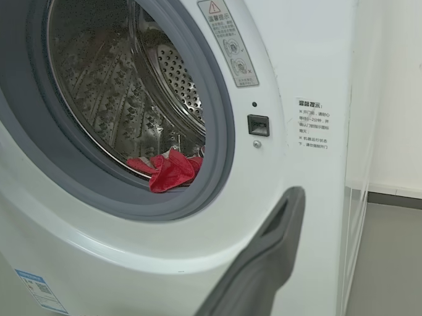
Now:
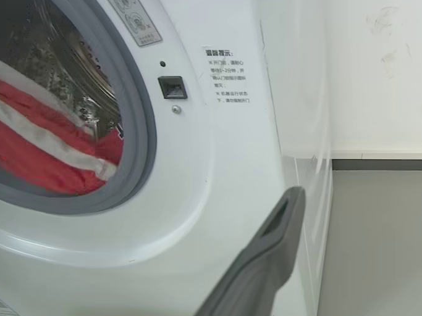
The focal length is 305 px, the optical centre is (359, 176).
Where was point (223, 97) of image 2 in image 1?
[305, 142]
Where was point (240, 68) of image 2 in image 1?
[325, 119]
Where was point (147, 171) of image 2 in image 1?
[216, 192]
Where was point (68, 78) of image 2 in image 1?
[142, 87]
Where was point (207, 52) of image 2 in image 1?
[300, 102]
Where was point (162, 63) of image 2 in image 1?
[254, 103]
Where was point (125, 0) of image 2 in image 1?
[233, 47]
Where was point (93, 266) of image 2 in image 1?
[144, 270]
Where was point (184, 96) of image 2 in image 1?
[266, 134]
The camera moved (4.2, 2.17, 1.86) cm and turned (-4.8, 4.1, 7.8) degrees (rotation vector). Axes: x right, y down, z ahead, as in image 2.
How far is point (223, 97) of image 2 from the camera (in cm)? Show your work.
Match in image 1: (305, 142)
Lens distortion: small
Without the rotation = (305, 142) rotated by (4.8, -4.1, -7.8) degrees = (275, 125)
Parallax in x = 275 − 223 = 52 px
Pixels from centre = 275 − 359 = -84 px
Depth = (focal length × move right − pixels from centre × move ahead) ÷ parallax = (305 × 4.2 − (-84) × 1.86) ÷ 52 = (1281 − (-156.24)) ÷ 52 = 1437.24 ÷ 52 = 27.6 cm
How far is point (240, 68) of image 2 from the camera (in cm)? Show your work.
Match in image 1: (325, 119)
Lens distortion: small
Without the rotation = (325, 119) rotated by (4.8, -4.1, -7.8) degrees = (292, 98)
Parallax in x = 292 − 240 = 52 px
Pixels from centre = 292 − 359 = -67 px
Depth = (focal length × move right − pixels from centre × move ahead) ÷ parallax = (305 × 4.2 − (-67) × 1.86) ÷ 52 = (1281 − (-124.62)) ÷ 52 = 1405.62 ÷ 52 = 27.0 cm
